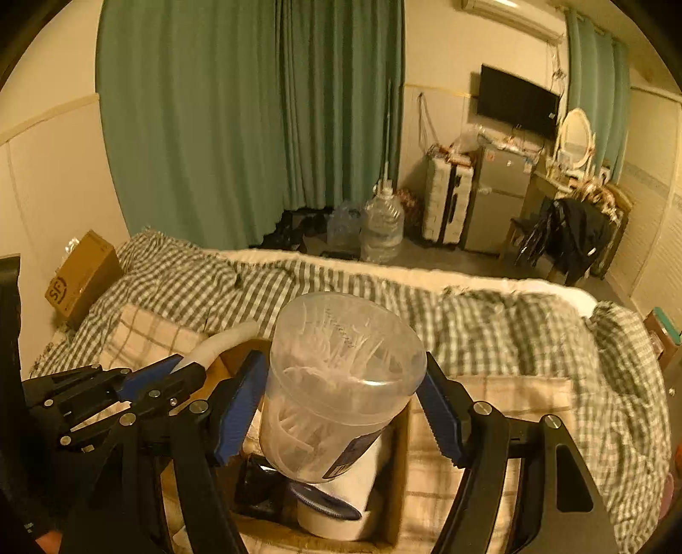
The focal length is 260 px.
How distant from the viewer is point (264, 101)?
4.723 feet

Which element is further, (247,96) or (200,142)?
(247,96)

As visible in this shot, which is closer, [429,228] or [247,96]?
[247,96]

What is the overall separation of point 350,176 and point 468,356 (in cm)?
199.9

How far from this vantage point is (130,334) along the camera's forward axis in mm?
331

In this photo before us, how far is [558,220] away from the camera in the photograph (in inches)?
35.02

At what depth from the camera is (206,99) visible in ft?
2.922

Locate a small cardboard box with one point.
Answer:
(81, 273)

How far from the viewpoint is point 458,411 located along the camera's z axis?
0.231 feet

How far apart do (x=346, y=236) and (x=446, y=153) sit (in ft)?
3.092

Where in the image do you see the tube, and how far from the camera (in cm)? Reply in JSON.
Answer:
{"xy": [222, 341], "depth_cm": 18.1}

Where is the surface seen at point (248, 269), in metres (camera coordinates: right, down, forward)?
(-0.173, -0.031, 0.470)

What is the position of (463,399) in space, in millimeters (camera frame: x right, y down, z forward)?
(41, 38, 75)

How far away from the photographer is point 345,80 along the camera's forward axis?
1567mm

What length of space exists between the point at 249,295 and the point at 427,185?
169.8cm

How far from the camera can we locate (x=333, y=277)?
1.486ft

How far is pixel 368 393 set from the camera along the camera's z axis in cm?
7.6

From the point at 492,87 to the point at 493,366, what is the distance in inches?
80.79

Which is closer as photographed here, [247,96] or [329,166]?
[247,96]
